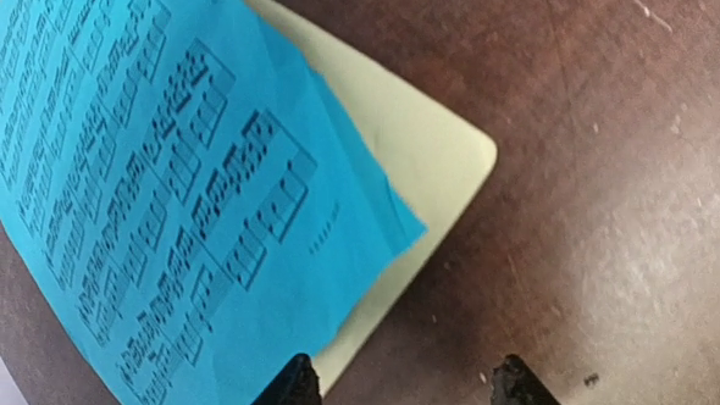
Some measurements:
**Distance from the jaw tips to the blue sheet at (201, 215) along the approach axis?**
0.046 m

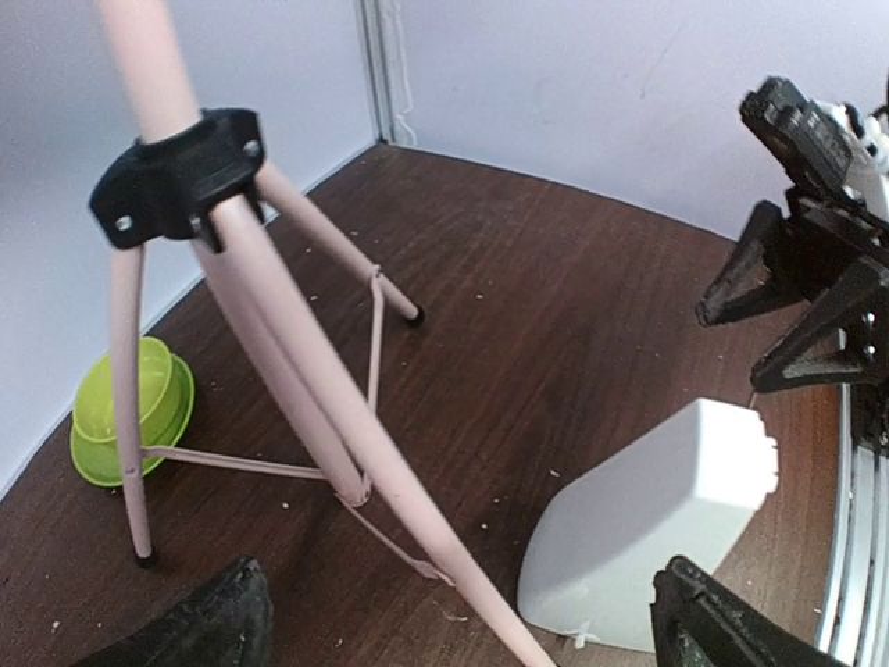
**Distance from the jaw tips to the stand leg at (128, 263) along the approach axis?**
0.060 m

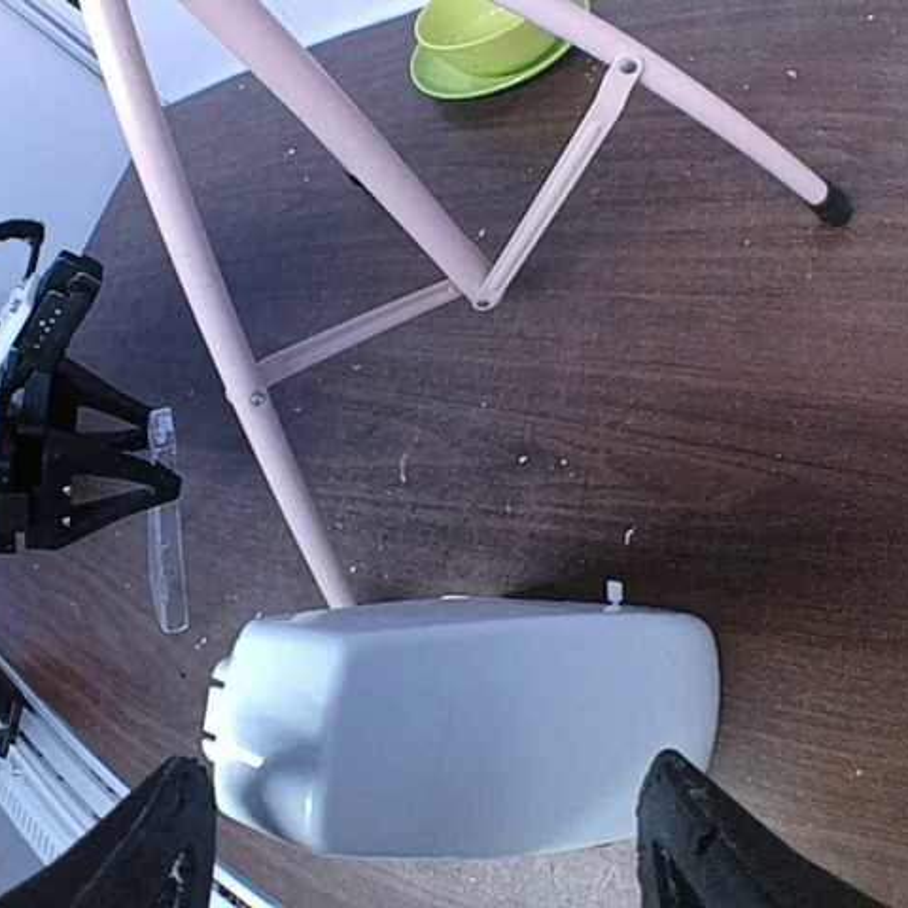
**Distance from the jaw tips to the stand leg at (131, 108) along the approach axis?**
0.120 m

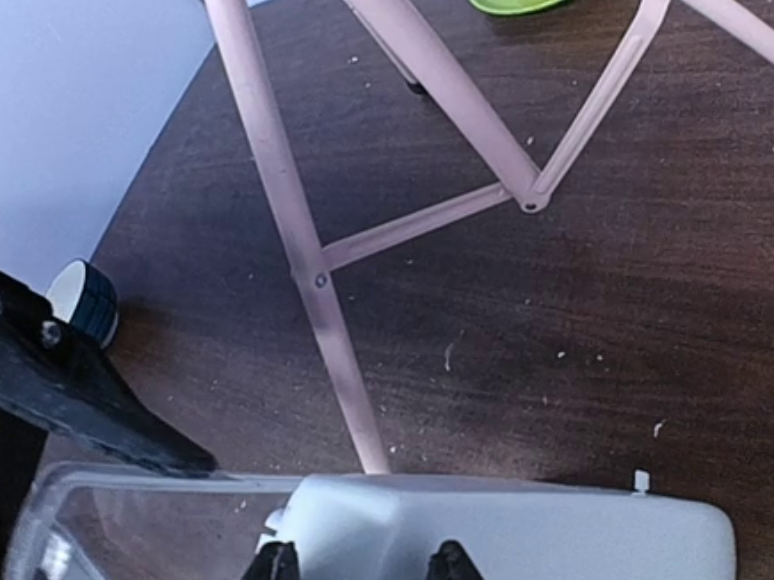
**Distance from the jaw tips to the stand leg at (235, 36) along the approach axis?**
0.134 m

